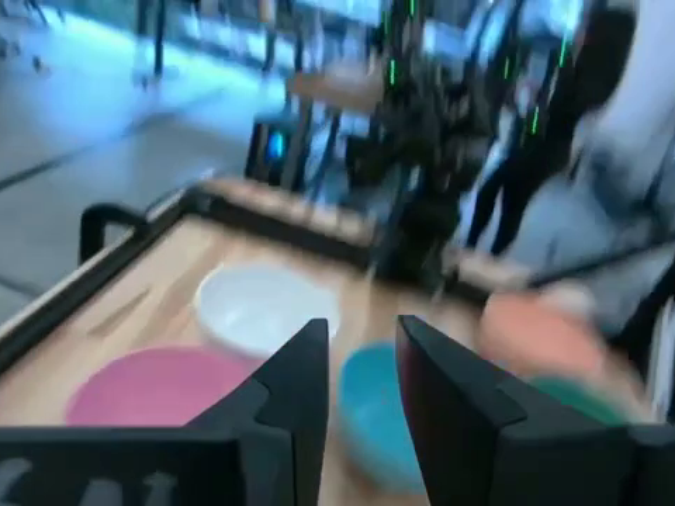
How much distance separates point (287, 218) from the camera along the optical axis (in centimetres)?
78.6

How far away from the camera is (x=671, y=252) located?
650 millimetres

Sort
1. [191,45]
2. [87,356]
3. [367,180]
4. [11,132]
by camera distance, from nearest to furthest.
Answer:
[87,356]
[367,180]
[11,132]
[191,45]

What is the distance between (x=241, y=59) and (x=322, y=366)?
15.640 ft

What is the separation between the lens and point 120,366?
1.172ft

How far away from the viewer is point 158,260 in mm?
601

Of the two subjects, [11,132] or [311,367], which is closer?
[311,367]

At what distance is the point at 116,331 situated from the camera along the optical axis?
0.477 metres

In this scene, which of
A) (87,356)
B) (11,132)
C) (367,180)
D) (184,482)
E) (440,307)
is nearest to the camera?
(184,482)

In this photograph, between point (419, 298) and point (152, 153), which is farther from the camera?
point (152, 153)

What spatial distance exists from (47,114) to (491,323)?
10.989ft

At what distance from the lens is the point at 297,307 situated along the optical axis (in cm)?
57.7

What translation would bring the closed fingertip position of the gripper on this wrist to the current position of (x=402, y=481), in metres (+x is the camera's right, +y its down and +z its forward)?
(0.049, 0.170, 0.267)

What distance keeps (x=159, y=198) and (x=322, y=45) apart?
2.216m

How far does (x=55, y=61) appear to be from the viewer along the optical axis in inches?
150.09

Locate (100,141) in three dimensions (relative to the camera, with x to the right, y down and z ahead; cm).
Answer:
(-151.6, -71.4, 283.6)

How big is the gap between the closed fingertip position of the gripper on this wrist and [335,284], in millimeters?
562

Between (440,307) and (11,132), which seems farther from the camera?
(11,132)

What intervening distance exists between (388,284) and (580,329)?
266 mm

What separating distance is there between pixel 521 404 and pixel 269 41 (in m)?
4.655

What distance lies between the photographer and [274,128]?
2525mm

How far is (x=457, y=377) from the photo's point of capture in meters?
0.073

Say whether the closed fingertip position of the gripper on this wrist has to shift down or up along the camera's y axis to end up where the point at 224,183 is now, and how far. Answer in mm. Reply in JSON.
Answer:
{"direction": "up", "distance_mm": 150}

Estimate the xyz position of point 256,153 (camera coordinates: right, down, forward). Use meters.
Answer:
(-0.472, -0.573, 2.625)

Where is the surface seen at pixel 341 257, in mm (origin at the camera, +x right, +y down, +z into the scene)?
(4, 8, 729)

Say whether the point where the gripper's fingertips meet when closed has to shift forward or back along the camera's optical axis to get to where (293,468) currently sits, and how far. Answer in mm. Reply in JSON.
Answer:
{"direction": "back", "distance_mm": 56}

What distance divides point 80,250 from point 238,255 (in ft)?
0.720
